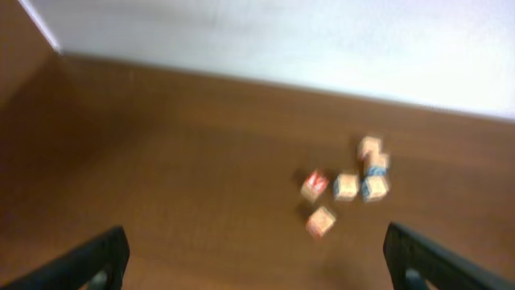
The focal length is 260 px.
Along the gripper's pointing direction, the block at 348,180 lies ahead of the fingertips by 31.1 cm.
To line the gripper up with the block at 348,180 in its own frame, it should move 15.6 cm right and 18.2 cm down.
